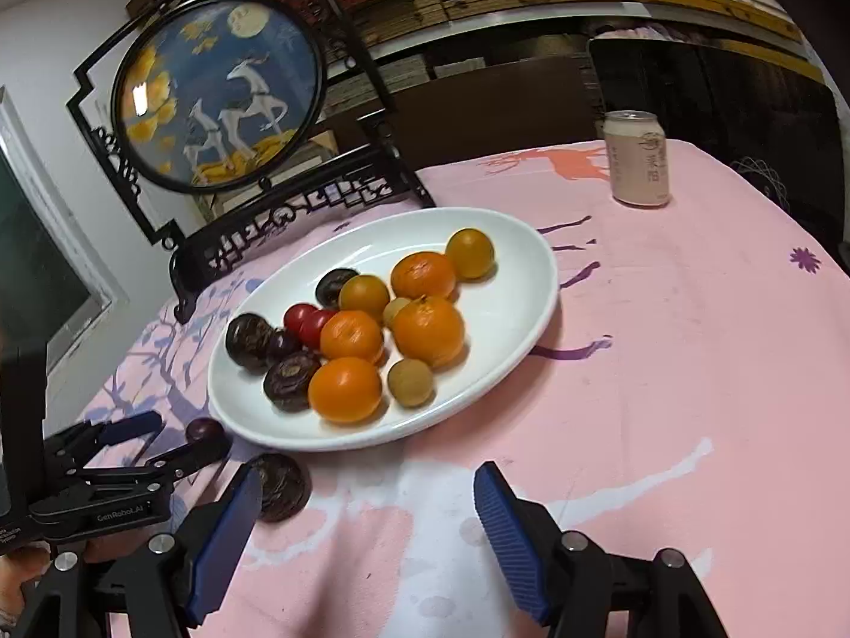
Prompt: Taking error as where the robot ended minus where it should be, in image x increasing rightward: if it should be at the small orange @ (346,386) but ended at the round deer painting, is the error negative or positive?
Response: negative

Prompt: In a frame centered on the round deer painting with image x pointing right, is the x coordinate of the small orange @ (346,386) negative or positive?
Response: positive

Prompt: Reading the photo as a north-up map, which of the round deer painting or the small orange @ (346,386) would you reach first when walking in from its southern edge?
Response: the small orange

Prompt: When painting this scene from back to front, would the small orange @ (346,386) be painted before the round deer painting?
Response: no

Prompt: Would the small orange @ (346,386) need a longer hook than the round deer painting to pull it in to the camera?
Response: no

